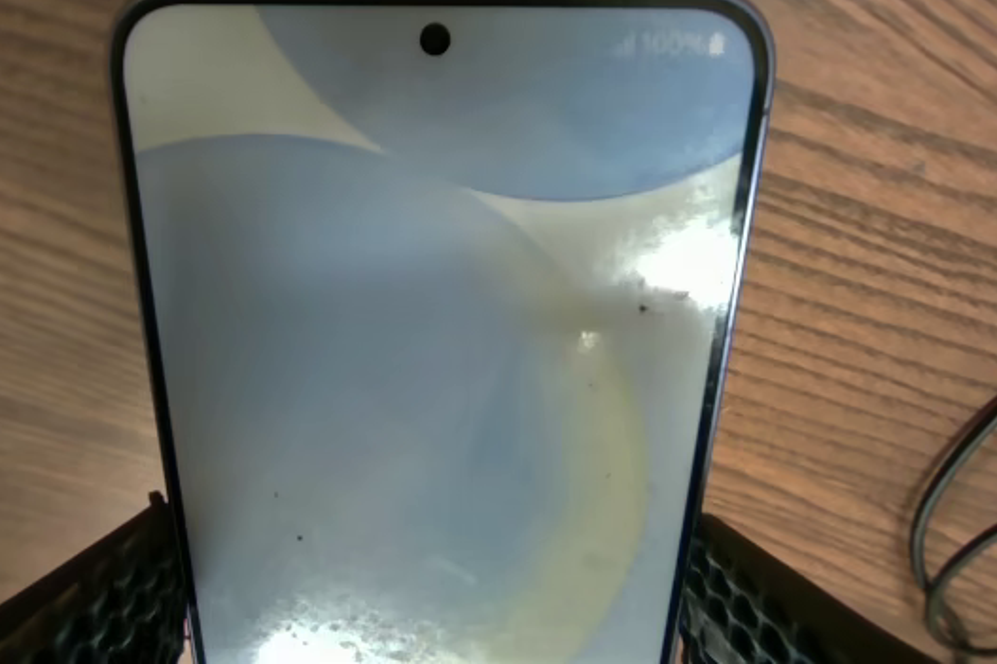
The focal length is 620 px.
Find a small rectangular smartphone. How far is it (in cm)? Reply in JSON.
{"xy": [443, 169], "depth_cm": 7.1}
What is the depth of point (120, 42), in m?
0.07
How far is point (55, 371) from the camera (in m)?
0.18
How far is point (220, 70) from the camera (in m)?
0.07
